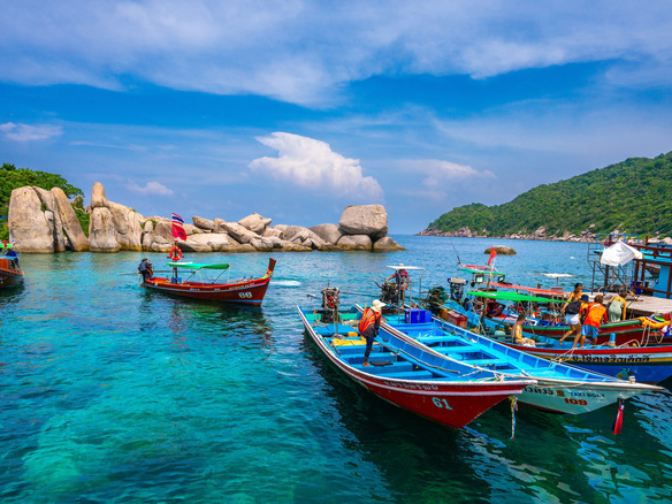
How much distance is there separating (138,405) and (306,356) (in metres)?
7.28

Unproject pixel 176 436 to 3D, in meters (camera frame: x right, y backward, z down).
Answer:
(-4.05, -9.90, 4.69)

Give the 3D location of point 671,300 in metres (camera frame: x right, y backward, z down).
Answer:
(17.81, -21.56, 2.61)

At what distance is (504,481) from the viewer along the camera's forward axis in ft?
28.3

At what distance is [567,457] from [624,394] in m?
2.02

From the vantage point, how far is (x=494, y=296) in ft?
52.4

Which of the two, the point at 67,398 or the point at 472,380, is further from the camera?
the point at 67,398

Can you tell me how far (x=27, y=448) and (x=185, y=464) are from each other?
394cm

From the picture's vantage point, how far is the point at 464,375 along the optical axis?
1031 centimetres

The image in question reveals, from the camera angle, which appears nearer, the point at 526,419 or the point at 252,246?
the point at 526,419

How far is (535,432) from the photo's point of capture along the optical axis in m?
10.9

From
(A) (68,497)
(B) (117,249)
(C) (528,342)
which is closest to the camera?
(A) (68,497)

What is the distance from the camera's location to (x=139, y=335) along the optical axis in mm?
19506

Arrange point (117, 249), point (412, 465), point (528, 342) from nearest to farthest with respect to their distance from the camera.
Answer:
point (412, 465), point (528, 342), point (117, 249)

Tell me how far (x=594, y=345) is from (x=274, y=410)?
1190 cm

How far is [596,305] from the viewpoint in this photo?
14.4 metres

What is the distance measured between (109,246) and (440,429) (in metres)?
72.1

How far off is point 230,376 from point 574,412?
10846 mm

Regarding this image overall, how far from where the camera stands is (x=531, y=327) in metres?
17.2

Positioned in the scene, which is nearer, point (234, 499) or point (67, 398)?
point (234, 499)

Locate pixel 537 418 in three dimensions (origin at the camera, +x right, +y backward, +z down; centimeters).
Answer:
(587, -1169, 485)

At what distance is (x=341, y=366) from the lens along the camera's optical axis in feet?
42.3

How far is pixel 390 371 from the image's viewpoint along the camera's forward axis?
1240 cm
